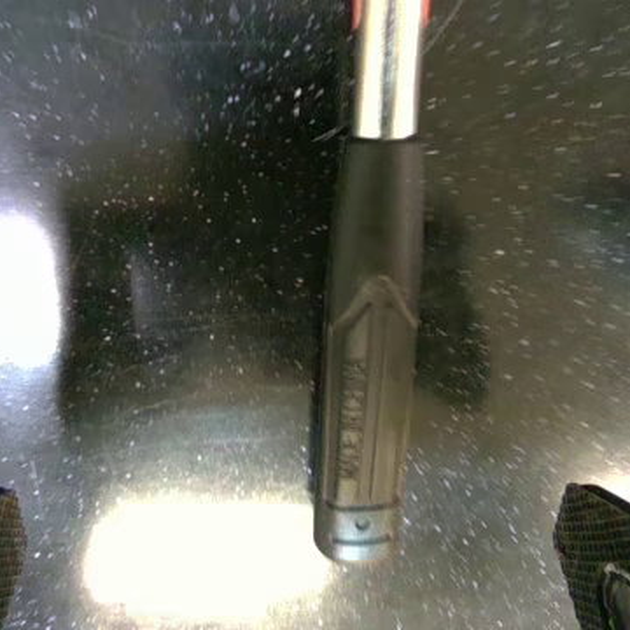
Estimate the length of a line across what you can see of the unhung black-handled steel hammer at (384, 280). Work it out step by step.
Actual size ≈ 1.5 cm
Endpoints: (328, 276), (419, 284)
Size in pixels = √((419 - 328)² + (284 - 276)²) = 91 px
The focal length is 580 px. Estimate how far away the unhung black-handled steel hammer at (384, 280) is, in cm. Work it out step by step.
Distance = focal length · actual size / size in pixels = 580 · 1.5 / 91 = 9.6 cm
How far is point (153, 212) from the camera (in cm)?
9.6
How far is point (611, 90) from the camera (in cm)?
9.3
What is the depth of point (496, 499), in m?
0.119
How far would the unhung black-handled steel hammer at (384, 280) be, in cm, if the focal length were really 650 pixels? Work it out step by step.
Distance = focal length · actual size / size in pixels = 650 · 1.5 / 91 = 10.7 cm
